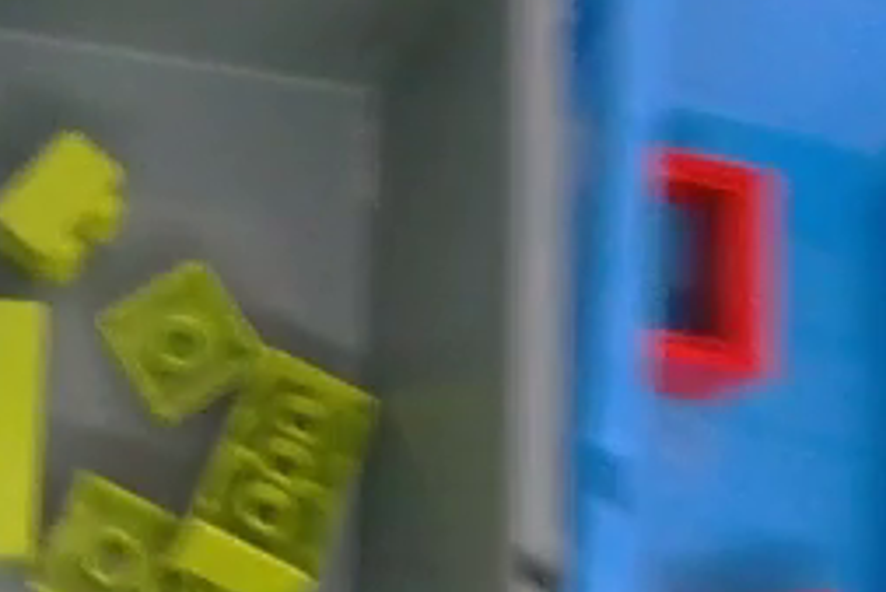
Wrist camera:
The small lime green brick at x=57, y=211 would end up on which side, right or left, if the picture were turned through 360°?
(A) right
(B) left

(B)

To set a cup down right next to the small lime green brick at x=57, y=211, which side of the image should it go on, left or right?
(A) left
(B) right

(A)

